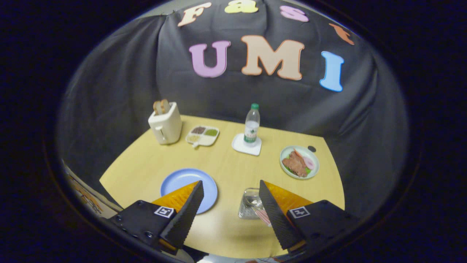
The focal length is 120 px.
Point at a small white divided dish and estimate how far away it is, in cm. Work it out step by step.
Pixel: (202, 135)
Endpoints: (185, 138), (218, 134)
Apparent size = √((218 − 185)² + (138 − 134)²) = 33 px
Physical size ≈ 17.2 cm
Depth = focal length × physical size ÷ apparent size = 120 × 17.2 ÷ 33 = 62.5 cm
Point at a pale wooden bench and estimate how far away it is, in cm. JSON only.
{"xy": [226, 168], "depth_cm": 45.9}
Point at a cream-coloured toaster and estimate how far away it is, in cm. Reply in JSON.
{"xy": [166, 126], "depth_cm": 48.0}
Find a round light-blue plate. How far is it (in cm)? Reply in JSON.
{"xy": [184, 179], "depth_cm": 39.1}
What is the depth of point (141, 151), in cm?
48.9
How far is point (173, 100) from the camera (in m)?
0.806
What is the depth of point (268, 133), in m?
0.660
